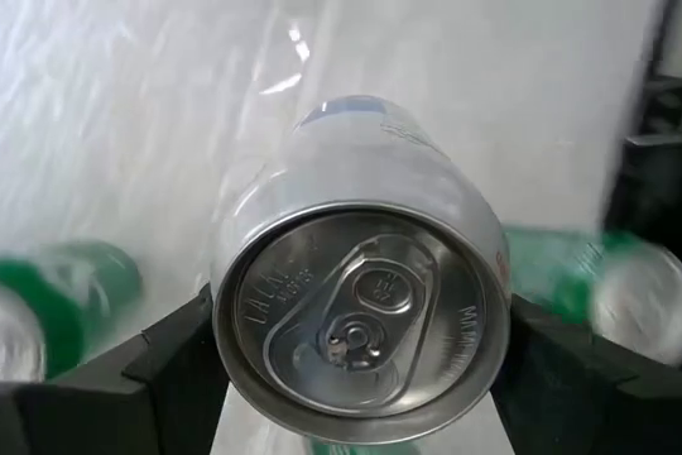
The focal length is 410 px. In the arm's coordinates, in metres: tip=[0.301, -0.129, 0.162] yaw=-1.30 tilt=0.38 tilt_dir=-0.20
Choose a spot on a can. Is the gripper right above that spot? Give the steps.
Can: at (360, 279)
Spot straight below the gripper: (360, 302)
Error right in the image ~ -0.008 m
Error up in the image ~ 0.011 m
Image right, in the arm's axes = (cos(yaw), sin(yaw)) = (cos(-1.30), sin(-1.30)) = (0.267, -0.964)
Image up, in the arm's axes = (-sin(yaw), cos(yaw)) = (0.964, 0.267)
Move = error right * image right + error up * image up = -0.008 * (0.267, -0.964) + 0.011 * (0.964, 0.267) = (0.008, 0.011) m
Target = tip + move = (0.301, -0.129) + (0.008, 0.011) = (0.309, -0.118) m
Length of the move = sqrt(0.008**2 + 0.011**2) = 0.014 m
Lined up (within 0.02 m)? 0.014 < 0.02, so yes
